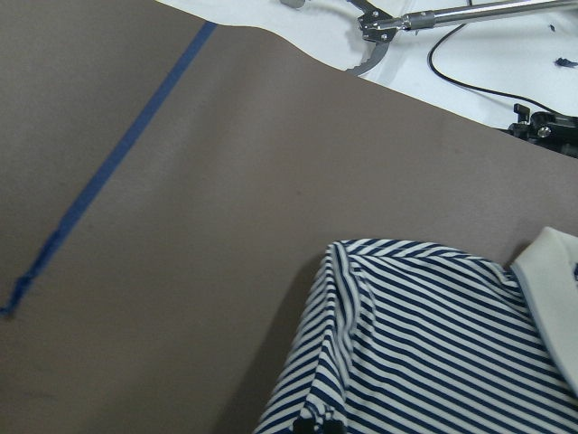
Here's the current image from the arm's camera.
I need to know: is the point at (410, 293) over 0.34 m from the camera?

No.

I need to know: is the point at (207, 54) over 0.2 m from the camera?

Yes.

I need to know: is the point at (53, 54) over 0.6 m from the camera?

No.

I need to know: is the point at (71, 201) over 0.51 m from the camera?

No.

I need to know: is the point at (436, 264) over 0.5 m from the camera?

No.

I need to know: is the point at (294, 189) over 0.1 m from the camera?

Yes.

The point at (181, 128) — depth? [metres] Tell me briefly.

Around 0.293 m.

